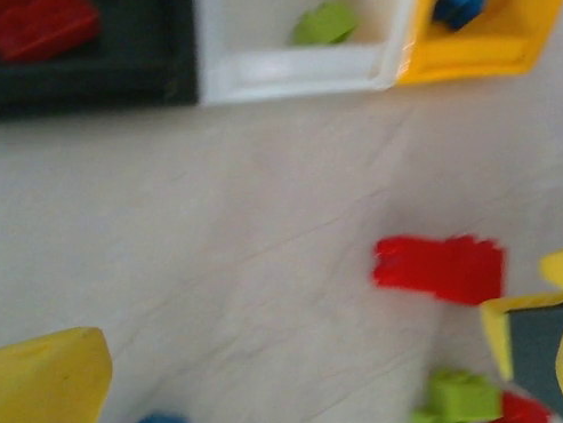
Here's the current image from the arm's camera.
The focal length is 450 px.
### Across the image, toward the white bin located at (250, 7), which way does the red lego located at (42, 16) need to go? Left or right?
right

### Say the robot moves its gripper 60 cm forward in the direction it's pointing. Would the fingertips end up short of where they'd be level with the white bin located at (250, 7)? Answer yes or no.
No.

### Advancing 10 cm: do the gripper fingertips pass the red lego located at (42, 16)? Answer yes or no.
No.

